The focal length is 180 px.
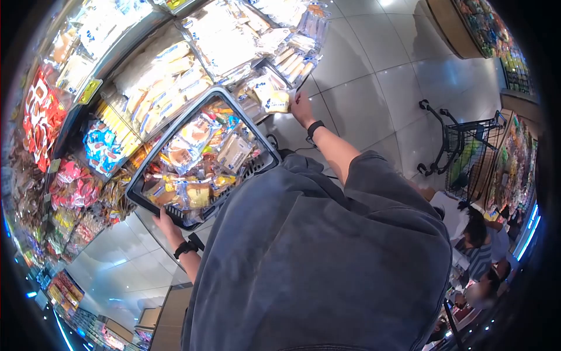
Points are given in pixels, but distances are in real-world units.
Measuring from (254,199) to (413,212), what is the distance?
0.904 ft

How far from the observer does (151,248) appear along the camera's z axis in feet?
5.090

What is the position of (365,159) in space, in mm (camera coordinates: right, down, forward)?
(176, -32, 316)

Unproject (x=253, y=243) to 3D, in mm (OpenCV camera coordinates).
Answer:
(-35, 109, 275)

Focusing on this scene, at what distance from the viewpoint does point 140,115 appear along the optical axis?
41.5 centimetres

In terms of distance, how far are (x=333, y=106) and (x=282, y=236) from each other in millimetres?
1334

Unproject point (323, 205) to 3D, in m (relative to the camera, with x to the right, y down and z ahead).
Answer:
(0.083, 0.051, 0.296)

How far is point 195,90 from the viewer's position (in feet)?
1.448

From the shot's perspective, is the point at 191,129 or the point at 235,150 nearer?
the point at 191,129

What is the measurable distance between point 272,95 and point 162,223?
61.1cm

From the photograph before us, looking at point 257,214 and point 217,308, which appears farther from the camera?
point 257,214

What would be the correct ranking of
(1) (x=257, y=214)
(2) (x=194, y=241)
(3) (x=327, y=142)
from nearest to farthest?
(1) (x=257, y=214), (3) (x=327, y=142), (2) (x=194, y=241)

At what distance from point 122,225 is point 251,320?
208.2 centimetres

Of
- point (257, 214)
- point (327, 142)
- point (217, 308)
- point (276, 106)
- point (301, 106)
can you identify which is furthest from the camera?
point (276, 106)

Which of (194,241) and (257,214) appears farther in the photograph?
(194,241)

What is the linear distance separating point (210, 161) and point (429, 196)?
1552 millimetres

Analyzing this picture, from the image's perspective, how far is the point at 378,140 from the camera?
139.7cm

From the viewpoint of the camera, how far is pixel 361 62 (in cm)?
121.5

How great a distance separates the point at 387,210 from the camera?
179 mm

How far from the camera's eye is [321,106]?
4.425 feet

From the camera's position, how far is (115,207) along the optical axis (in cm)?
66.0

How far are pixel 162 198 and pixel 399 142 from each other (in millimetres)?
2016

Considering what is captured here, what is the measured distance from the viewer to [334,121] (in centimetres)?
134.8
